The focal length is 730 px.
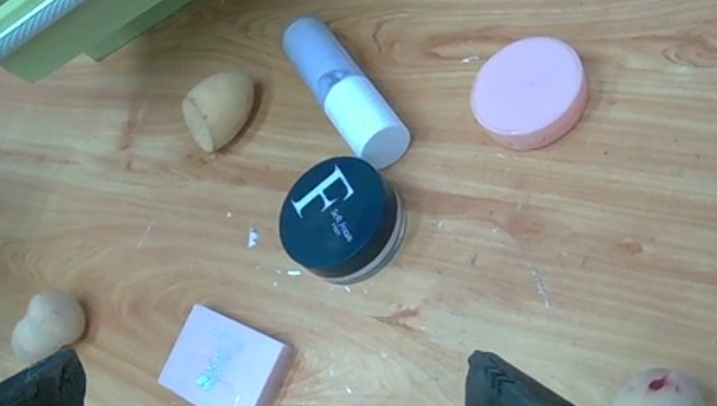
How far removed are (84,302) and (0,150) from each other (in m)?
0.219

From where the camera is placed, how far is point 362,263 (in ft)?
1.206

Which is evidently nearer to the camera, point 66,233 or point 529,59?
point 529,59

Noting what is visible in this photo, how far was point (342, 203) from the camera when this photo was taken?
0.375m

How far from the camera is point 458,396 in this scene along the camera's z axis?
0.329m

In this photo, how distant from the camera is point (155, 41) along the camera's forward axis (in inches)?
22.37

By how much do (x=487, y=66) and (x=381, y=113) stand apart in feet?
0.191

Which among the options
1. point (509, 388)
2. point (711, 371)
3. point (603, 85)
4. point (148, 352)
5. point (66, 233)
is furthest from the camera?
point (66, 233)

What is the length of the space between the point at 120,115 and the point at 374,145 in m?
0.254

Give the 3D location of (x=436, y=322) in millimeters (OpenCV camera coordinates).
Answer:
(37, 58, 351)

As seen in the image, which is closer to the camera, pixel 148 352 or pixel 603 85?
pixel 603 85

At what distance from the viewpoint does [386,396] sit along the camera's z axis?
0.346m

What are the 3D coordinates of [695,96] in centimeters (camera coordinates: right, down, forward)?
(15.0, -4.6, 34.0)

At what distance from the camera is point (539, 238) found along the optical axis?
0.345 meters

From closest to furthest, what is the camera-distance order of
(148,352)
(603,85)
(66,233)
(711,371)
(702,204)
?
(711,371), (702,204), (603,85), (148,352), (66,233)

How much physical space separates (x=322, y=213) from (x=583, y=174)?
0.128 metres

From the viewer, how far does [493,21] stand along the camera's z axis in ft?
1.356

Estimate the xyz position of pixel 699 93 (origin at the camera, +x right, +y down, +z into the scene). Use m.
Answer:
(0.151, -0.048, 0.339)

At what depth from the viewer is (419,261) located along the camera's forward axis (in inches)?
14.55

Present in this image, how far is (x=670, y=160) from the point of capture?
332mm

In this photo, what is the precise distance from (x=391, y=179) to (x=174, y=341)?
16.3 cm

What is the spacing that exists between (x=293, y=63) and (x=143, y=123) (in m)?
0.150

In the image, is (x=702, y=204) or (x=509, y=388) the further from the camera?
(x=702, y=204)
